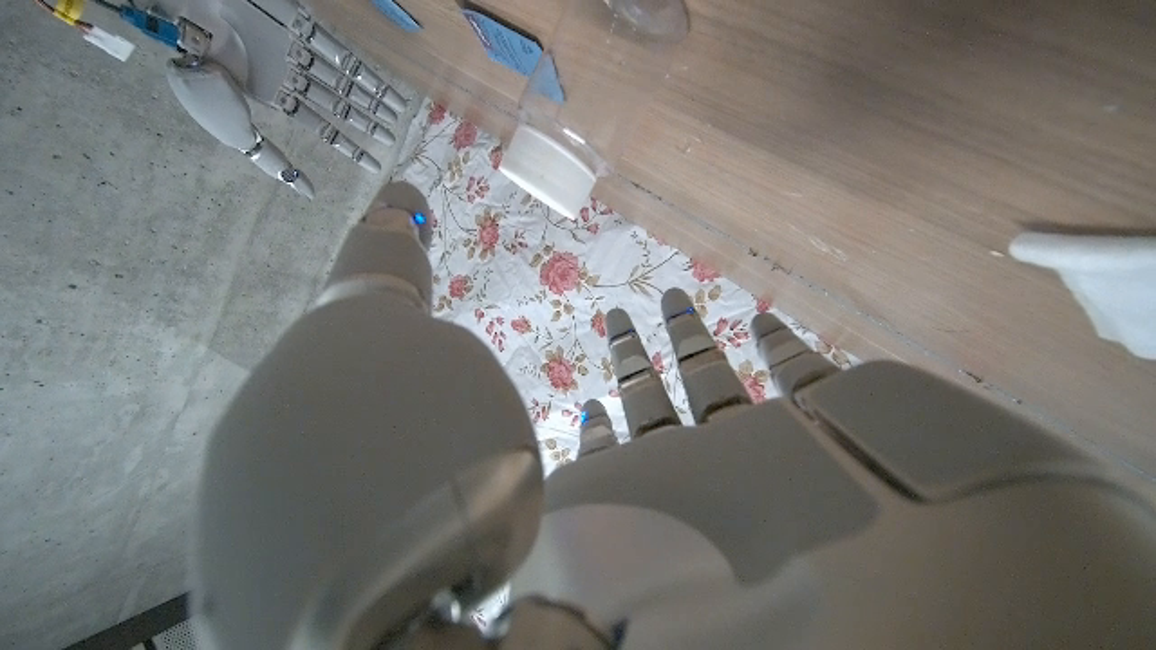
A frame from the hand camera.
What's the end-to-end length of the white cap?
~35 mm
